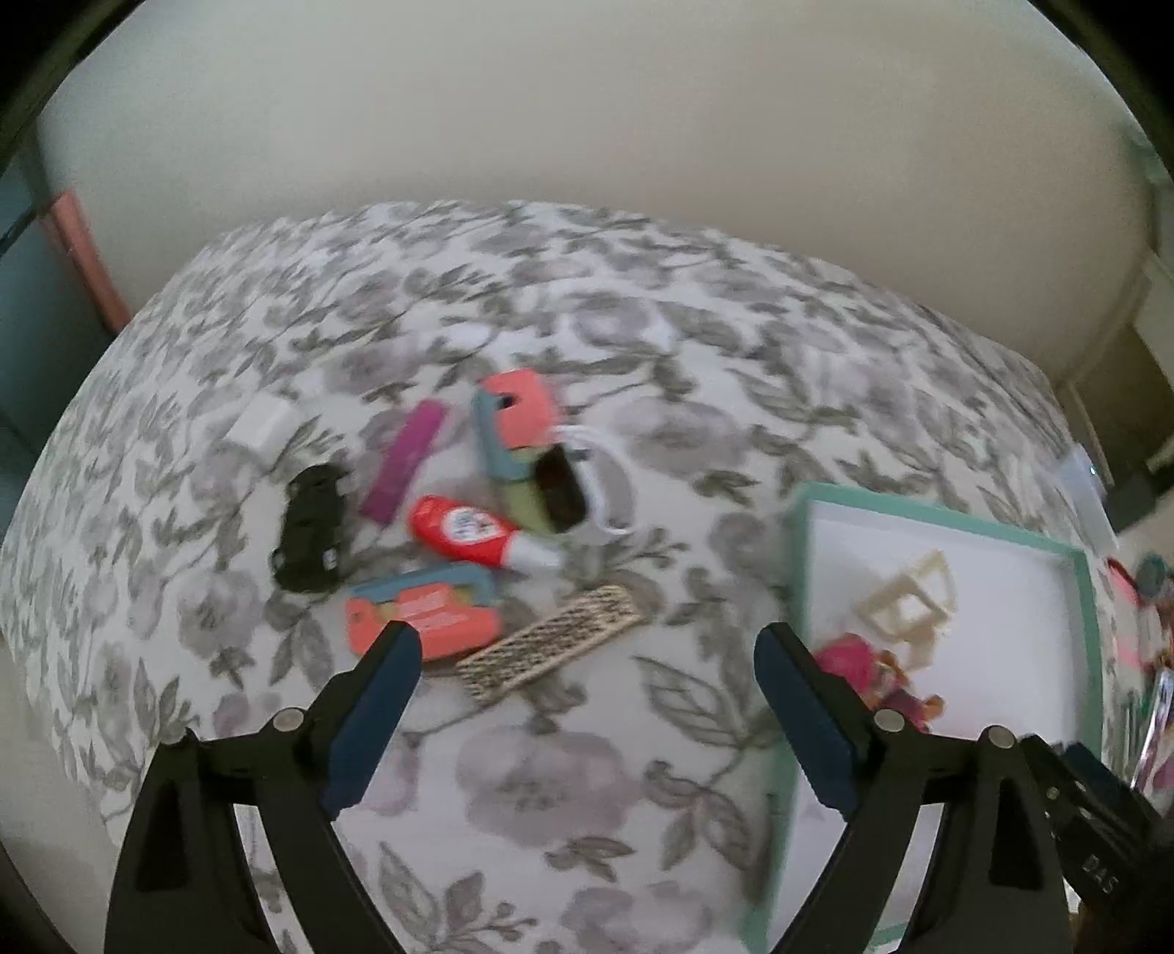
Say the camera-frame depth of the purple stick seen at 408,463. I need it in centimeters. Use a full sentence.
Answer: From where the picture was taken, the purple stick seen at 408,463 is about 23.2 cm away.
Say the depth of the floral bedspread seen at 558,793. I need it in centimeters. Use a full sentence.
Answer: From where the picture was taken, the floral bedspread seen at 558,793 is about 16.3 cm away.
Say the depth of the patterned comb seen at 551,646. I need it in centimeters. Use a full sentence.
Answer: From where the picture was taken, the patterned comb seen at 551,646 is about 18.1 cm away.
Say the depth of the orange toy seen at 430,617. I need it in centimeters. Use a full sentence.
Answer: From where the picture was taken, the orange toy seen at 430,617 is about 18.0 cm away.
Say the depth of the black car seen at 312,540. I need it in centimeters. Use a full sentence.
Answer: From where the picture was taken, the black car seen at 312,540 is about 19.0 cm away.
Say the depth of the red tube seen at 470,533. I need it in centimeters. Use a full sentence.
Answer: From where the picture was taken, the red tube seen at 470,533 is about 20.1 cm away.
